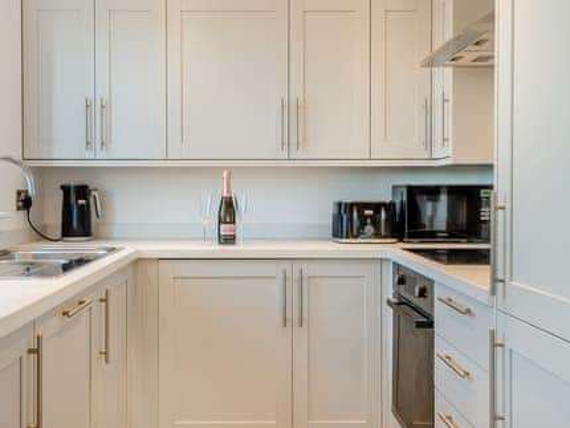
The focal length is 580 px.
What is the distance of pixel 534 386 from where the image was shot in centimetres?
123

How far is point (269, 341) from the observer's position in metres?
2.44

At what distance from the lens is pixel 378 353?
2487 mm

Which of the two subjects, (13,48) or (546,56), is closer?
(546,56)

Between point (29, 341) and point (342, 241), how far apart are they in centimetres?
174

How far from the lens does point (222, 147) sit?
272 centimetres

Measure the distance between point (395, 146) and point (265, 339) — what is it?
42.9 inches

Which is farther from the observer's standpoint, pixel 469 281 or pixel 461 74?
pixel 461 74

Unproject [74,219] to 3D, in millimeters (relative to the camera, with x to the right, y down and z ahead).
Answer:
(-1032, 26, 2785)

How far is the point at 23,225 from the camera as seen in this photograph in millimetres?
2691

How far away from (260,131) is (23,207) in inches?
46.0

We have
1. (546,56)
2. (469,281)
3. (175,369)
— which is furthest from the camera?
(175,369)

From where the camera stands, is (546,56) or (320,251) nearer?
(546,56)

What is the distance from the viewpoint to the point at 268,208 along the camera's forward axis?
3.02 metres

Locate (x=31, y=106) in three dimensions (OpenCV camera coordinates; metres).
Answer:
(-1.19, -0.50, 2.65)

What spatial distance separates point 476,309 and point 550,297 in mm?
410

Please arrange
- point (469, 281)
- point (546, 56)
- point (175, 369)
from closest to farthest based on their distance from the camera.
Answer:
point (546, 56) < point (469, 281) < point (175, 369)

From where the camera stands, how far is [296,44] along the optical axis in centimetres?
272

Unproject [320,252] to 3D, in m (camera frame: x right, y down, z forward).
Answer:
(0.15, 0.16, 2.44)

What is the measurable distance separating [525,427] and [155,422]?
160 centimetres

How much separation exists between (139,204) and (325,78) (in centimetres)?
114

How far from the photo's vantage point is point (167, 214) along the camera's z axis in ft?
9.80

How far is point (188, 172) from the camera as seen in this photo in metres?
2.99
